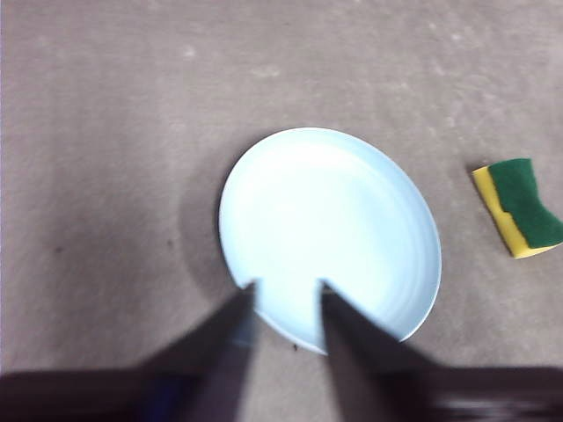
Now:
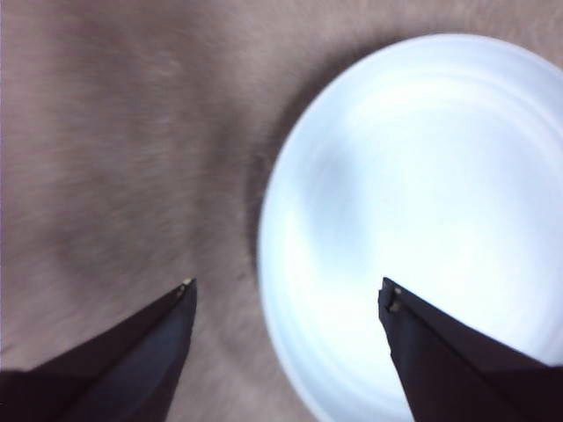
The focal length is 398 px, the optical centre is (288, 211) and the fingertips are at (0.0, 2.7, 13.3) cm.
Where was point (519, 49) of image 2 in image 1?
[361, 141]
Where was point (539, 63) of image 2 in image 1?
[373, 149]
